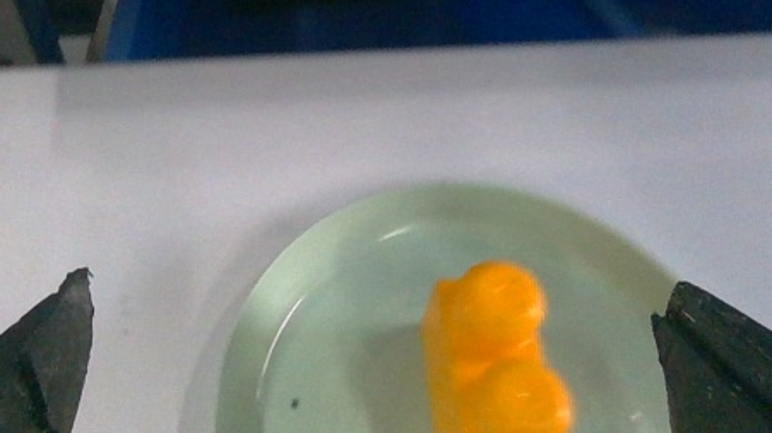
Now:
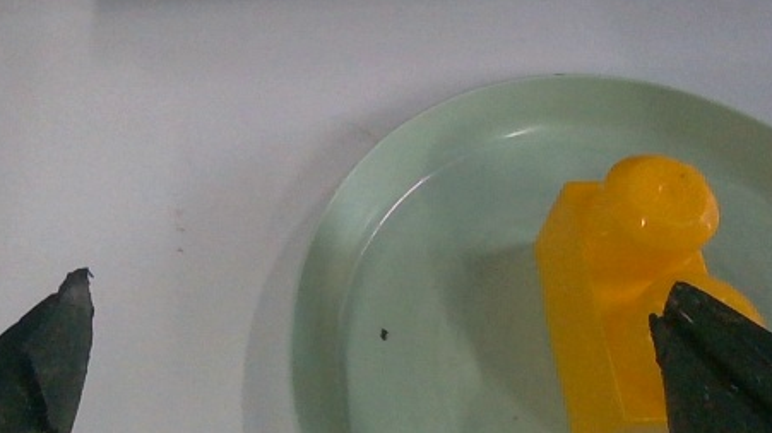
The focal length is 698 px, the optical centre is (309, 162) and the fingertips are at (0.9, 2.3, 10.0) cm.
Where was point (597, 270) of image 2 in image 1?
[459, 350]
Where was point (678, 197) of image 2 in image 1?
[515, 295]
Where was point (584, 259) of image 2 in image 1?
[449, 342]
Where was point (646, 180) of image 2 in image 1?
[491, 282]
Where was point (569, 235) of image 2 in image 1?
[439, 321]
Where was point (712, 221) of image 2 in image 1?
[541, 314]
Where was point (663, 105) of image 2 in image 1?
[528, 208]
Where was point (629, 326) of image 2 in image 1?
[481, 395]
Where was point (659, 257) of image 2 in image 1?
[502, 341]
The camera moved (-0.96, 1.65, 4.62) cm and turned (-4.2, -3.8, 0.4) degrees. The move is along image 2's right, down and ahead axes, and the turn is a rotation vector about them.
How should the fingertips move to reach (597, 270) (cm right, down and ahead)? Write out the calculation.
Same point in image 1: (459, 350)
Lens distortion: small
Without the rotation = (459, 350) rotated by (4.2, 3.8, -0.4) degrees = (506, 298)
Shift in x = 506 − 597 = -91 px
Pixels from centre = 506 − 309 = 197 px
Depth = (focal length × move right − pixels from centre × move ahead) / shift = (698 × (-0.96) − 197 × 4.62) / (-91) = (-670.08 − 910.14) / (-91) = -1580.22 / (-91) = 17.4 cm
Right of the camera = (x − centre x) × depth / focal length = (597 − 309) × 17.4 / 698 = 7.2 cm
Down from the camera = (y − centre y) × depth / focal length = (270 − 162) × 17.4 / 698 = 2.7 cm
From the fingertips = (right, down, depth) − fingertips = (7.2, 2.7, 17.4) − (0.9, 2.3, 10.0) = (6.3, 0.4, 7.4) cm
Between the fingers? no
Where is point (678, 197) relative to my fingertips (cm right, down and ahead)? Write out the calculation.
Same point in image 1: (515, 295)
Lens distortion: small
Without the rotation = (515, 295) rotated by (4.2, 3.8, -0.4) degrees = (565, 243)
Shift in x = 565 − 678 = -113 px
Pixels from centre = 565 − 309 = 256 px
Depth = (focal length × move right − pixels from centre × move ahead) / shift = (698 × (-0.96) − 256 × 4.62) / (-113) = (-670.08 − 1182.72) / (-113) = -1852.8 / (-113) = 16.4 cm
Right of the camera = (x − centre x) × depth / focal length = (678 − 309) × 16.4 / 698 = 8.7 cm
Down from the camera = (y − centre y) × depth / focal length = (197 − 162) × 16.4 / 698 = 0.8 cm
From the fingertips = (right, down, depth) − fingertips = (8.7, 0.8, 16.4) − (0.9, 2.3, 10.0) = (7.8, -1.5, 6.4) cm
Between the fingers? no
